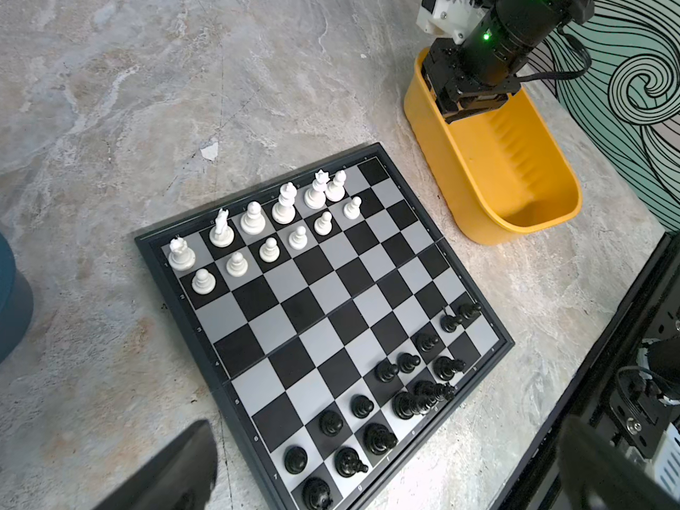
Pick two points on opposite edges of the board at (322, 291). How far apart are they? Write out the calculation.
True size ≈ 25.0 cm
Endpoints: (266, 183), (409, 458)
Size in pixels = sqrt((409 - 266)^2 + (458 - 183)^2) = 310 px
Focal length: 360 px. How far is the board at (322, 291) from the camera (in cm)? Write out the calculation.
Distance from the camera = focal length * true size / size in pixels = 360 * 25.0 / 310 = 29.0 cm
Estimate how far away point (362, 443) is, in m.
0.273
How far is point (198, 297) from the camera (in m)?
0.272
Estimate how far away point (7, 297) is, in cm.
19.7
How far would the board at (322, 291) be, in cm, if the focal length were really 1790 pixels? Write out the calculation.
Distance from the camera = focal length * true size / size in pixels = 1790 * 25.0 / 310 = 144.4 cm
